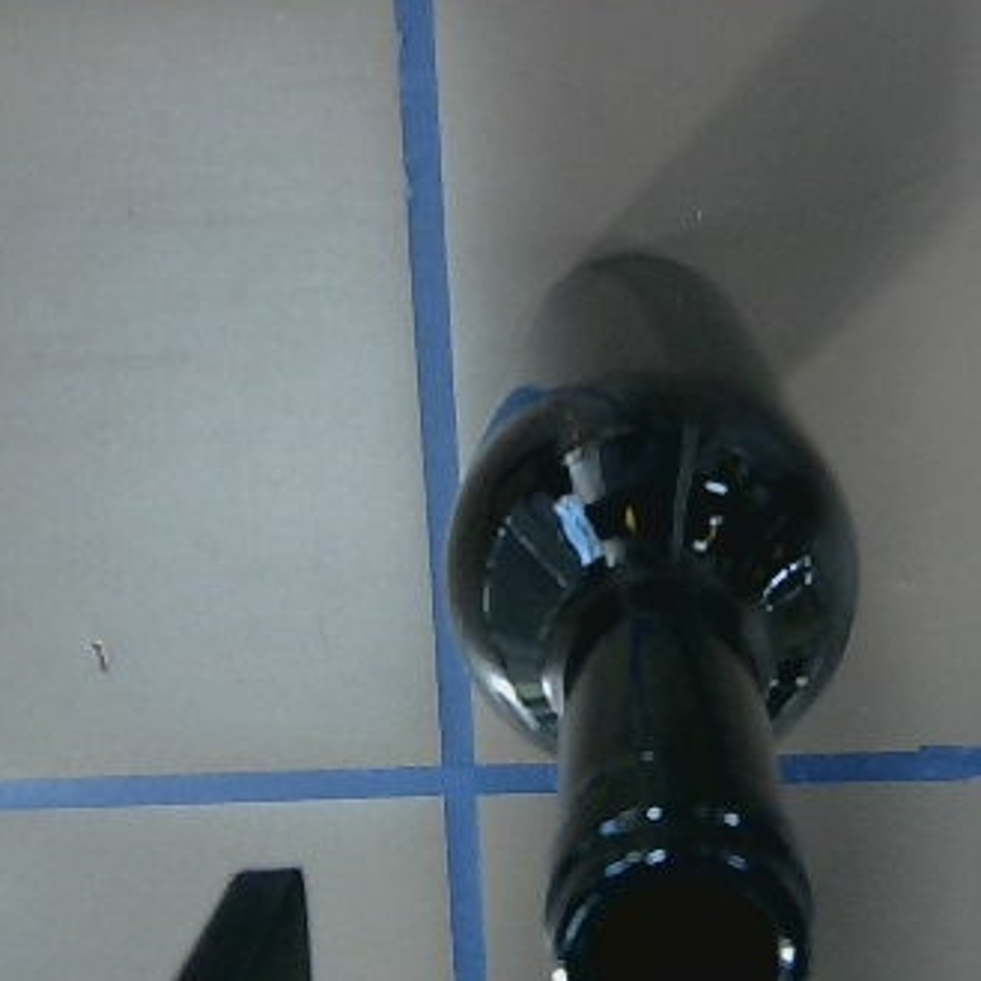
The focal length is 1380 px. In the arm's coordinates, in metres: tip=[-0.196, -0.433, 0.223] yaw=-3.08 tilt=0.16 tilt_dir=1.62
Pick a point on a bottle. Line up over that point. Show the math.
Bottle: pixel (648, 547)
Going straight down, the gripper lands at: (720, 896)
Offset right in the image ≈ -0.007 m
Offset up in the image ≈ 0.018 m
Image right, in the arm's axes = (cos(yaw), sin(yaw)) = (cos(-3.08), sin(-3.08)) = (-0.998, -0.062)
Image up, in the arm's axes = (-sin(yaw), cos(yaw)) = (0.062, -0.998)
Move = offset right × image right + offset up × image up = -0.007 × (-0.998, -0.062) + 0.018 × (0.062, -0.998) = (0.008, -0.018) m
Goal = tip + move = (-0.196, -0.433) + (0.008, -0.018) = (-0.188, -0.451) m
Length of the move = √(0.008² + (-0.018)²) = 0.01970 m
Lined up before moving (within 0.02 m)? 0.01970 < 0.02, so yes
